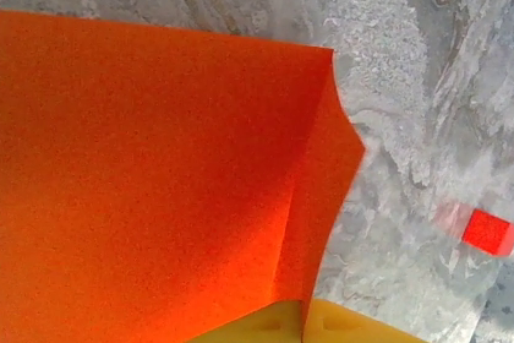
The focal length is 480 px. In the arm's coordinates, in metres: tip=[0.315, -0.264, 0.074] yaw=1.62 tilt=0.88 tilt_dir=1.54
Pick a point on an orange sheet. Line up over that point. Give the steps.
Orange sheet: pixel (175, 168)
Where the gripper would land: (139, 218)
Error right in the image ≈ 0.012 m
Error up in the image ≈ 0.009 m
Image right, in the arm's axes = (cos(yaw), sin(yaw)) = (cos(1.62), sin(1.62)) = (-0.049, 0.999)
Image up, in the arm's axes = (-sin(yaw), cos(yaw)) = (-0.999, -0.049)
Move = error right × image right + error up × image up = 0.012 × (-0.049, 0.999) + 0.009 × (-0.999, -0.049) = (-0.010, 0.012) m
Target = tip + move = (0.315, -0.264) + (-0.010, 0.012) = (0.305, -0.252) m
Length of the move = √((-0.010)² + 0.012²) = 0.016 m
Already lined up (within 0.02 m)? 0.016 < 0.02, so yes
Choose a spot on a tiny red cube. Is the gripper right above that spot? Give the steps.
Tiny red cube: pixel (493, 235)
Where the gripper would land: (139, 218)
Error right in the image ≈ 0.286 m
Error up in the image ≈ -0.178 m
Image right, in the arm's axes = (cos(yaw), sin(yaw)) = (cos(1.62), sin(1.62)) = (-0.049, 0.999)
Image up, in the arm's axes = (-sin(yaw), cos(yaw)) = (-0.999, -0.049)
Move = error right × image right + error up × image up = 0.286 × (-0.049, 0.999) + (-0.178) × (-0.999, -0.049) = (0.164, 0.294) m
Target = tip + move = (0.315, -0.264) + (0.164, 0.294) = (0.479, 0.030) m
Length of the move = √(0.164² + 0.294²) = 0.337 m
Lined up (within 0.02 m)? 0.337 ≥ 0.02, so no
